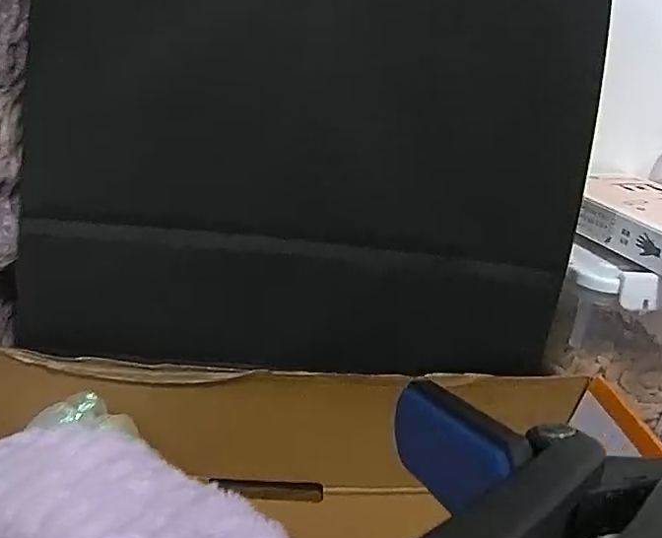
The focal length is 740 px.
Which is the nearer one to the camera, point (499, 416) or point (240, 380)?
point (240, 380)

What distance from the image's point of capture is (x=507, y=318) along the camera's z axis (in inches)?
13.38

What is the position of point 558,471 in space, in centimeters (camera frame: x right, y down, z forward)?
(3.1, 2.7, 9.3)

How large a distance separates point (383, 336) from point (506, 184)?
0.087 m

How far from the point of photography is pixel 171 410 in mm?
323

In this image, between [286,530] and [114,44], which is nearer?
[114,44]

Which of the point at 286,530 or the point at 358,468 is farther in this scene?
the point at 358,468

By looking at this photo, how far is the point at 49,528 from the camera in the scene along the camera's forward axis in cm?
13.4

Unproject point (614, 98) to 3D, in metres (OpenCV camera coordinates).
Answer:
(0.186, -0.103, 0.439)

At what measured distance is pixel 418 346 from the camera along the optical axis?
1.116 ft

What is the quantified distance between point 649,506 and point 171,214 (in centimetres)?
25.7

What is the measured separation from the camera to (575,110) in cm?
30.5

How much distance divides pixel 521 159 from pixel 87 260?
19.5 cm

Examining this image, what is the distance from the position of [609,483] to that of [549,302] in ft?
0.833

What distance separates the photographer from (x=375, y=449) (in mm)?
348

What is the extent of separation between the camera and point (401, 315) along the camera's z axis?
0.335 m

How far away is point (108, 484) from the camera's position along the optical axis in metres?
0.151

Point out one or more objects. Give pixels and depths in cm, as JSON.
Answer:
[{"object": "black paper bag", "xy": [314, 83], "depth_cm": 29.7}, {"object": "open cardboard box", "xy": [364, 418], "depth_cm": 33.9}, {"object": "lilac fuzzy cloth", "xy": [98, 521], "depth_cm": 13.5}]
